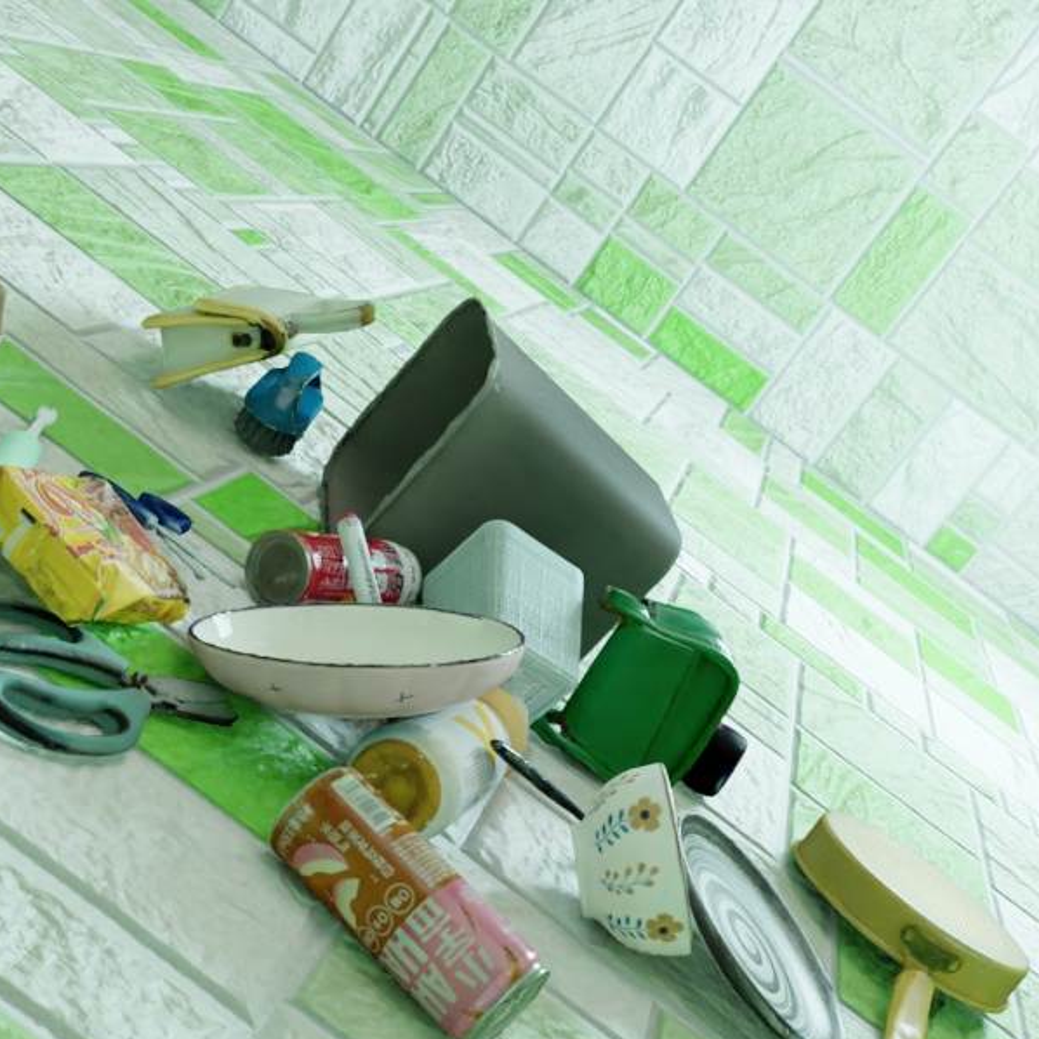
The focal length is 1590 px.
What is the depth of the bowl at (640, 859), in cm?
94.2
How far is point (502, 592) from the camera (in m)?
1.042
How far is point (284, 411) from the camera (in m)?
1.258
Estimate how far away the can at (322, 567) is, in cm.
107.2
